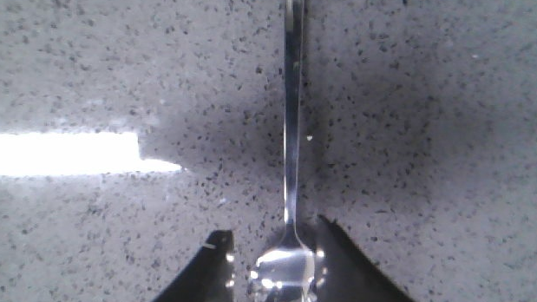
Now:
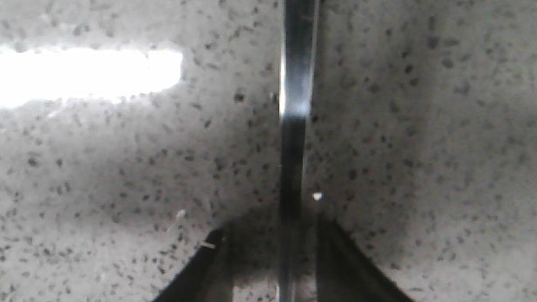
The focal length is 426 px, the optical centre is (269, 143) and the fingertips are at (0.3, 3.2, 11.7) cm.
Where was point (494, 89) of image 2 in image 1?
[414, 64]
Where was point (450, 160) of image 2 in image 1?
[393, 113]
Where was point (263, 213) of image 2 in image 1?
[274, 151]
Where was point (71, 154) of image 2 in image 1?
[156, 107]
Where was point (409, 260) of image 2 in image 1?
[374, 187]
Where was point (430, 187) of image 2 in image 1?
[382, 132]
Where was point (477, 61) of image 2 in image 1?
[401, 47]
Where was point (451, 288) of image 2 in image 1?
[406, 210]
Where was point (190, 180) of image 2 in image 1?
[228, 125]
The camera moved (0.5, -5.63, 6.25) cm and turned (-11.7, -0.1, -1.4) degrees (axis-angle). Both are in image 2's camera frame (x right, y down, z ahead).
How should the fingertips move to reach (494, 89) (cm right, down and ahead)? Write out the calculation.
In image 1: (414, 64)
Lens distortion: small
Without the rotation = (414, 64) rotated by (11.7, 0.1, 1.4) degrees = (427, -27)
Shift in y = -27 - 89 = -116 px
Pixels from centre = -27 - 143 = -170 px
Depth = (focal length * move down - pixels from centre * move ahead) / shift = (426 * (-5.63) - (-170) * 6.25) / (-116) = (-2398.38 - (-1062.5)) / (-116) = -1335.88 / (-116) = 11.5 cm
Right of the camera = (x - centre x) * depth / focal length = (494 - 269) * 11.5 / 426 = 6.1 cm
Down from the camera = (y - centre y) * depth / focal length = (89 - 143) * 11.5 / 426 = -1.5 cm
From the fingertips = (right, down, depth) - fingertips = (6.1, -1.5, 11.5) - (0.3, 3.2, 11.7) = (5.8, -4.7, -0.2) cm
Would the fingertips close on that exact spot? no
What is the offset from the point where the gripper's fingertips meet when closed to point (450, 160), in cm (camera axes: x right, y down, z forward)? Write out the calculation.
In image 1: (393, 113)
Lens distortion: small
Without the rotation = (393, 113) rotated by (11.7, 0.1, 1.4) degrees = (400, 26)
Shift in y = 26 - 160 = -134 px
Pixels from centre = 26 - 143 = -117 px
Depth = (focal length * move down - pixels from centre * move ahead) / shift = (426 * (-5.63) - (-117) * 6.25) / (-134) = (-2398.38 - (-731.25)) / (-134) = -1667.13 / (-134) = 12.4 cm
Right of the camera = (x - centre x) * depth / focal length = (450 - 269) * 12.4 / 426 = 5.3 cm
Down from the camera = (y - centre y) * depth / focal length = (160 - 143) * 12.4 / 426 = 0.5 cm
From the fingertips = (right, down, depth) - fingertips = (5.3, 0.5, 12.4) - (0.3, 3.2, 11.7) = (5.0, -2.7, 0.7) cm
Would the fingertips close on that exact spot? no
